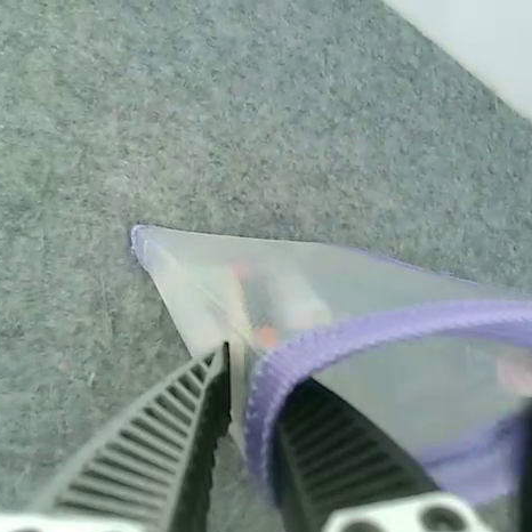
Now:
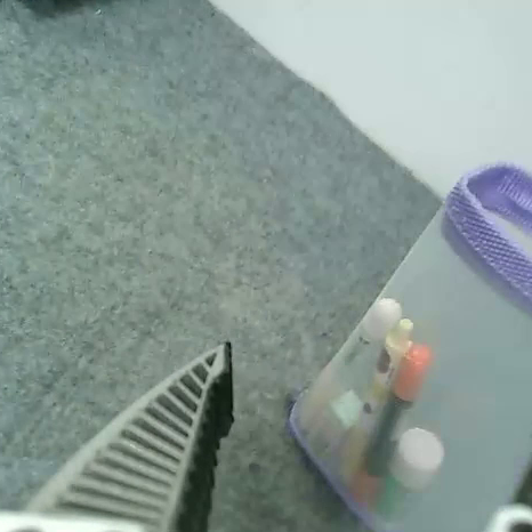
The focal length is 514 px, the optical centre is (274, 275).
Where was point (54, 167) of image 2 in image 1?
out of view
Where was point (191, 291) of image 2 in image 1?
[65, 171]
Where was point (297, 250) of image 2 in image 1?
[198, 99]
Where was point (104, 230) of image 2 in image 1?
out of view
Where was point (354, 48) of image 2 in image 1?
out of view
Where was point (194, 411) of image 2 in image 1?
on the gripper
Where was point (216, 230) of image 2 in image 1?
[88, 86]
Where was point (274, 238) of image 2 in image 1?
[167, 86]
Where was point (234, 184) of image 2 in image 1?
[106, 19]
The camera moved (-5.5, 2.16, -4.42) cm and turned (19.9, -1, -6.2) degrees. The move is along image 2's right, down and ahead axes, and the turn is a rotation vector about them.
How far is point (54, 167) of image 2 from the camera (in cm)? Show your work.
Match in image 1: out of view, so can't triangulate
Estimated depth ≈ 33.6 cm
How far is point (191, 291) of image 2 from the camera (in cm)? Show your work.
Match in image 1: (65, 171)
Lens distortion: small
Corrected for the turn = (65, 171) rotated by (-19.9, 1, 6.2) degrees = (81, 330)
Shift in x = 81 − 191 = -110 px
Pixels from centre = 81 − 274 = -193 px
Depth = (focal length × move right − pixels from centre × move ahead) ÷ shift = (514 × (-5.5) − (-193) × (-4.42)) ÷ (-110) = (-2827 − 853.06) ÷ (-110) = -3680.06 ÷ (-110) = 33.5 cm
